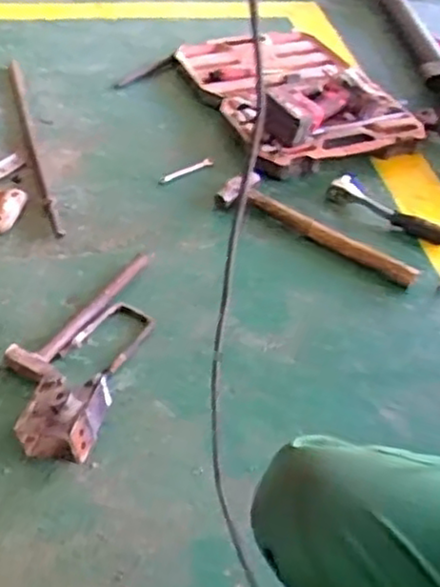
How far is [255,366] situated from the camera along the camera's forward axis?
1.071 meters

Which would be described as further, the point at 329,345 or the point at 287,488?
the point at 329,345

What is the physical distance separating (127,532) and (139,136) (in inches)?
34.07

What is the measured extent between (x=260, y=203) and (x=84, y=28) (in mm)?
787

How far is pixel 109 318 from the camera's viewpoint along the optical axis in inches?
43.13

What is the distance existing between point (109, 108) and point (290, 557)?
3.923 ft

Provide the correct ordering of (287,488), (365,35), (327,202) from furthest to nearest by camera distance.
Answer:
1. (365,35)
2. (327,202)
3. (287,488)

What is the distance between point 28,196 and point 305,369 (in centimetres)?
60.3

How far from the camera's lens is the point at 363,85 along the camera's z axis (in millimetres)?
1469

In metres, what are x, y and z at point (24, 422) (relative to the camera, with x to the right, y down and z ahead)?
(-0.249, 0.162, 0.894)

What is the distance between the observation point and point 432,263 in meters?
1.239

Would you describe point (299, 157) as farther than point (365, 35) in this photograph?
No

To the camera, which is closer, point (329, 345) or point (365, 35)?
point (329, 345)

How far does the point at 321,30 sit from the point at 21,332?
4.046ft

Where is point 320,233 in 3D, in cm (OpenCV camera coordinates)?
(17.7, -10.9, 126.6)

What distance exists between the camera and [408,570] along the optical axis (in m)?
0.529

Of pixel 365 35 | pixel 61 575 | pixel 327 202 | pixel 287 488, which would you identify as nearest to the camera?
pixel 287 488

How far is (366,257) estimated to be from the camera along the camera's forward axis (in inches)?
48.47

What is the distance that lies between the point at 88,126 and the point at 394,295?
734 millimetres

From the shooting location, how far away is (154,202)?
1.335m

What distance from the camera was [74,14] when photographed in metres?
1.847

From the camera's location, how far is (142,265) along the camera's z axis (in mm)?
1166

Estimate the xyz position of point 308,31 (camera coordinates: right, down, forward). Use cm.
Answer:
(23.4, -69.8, 184.2)
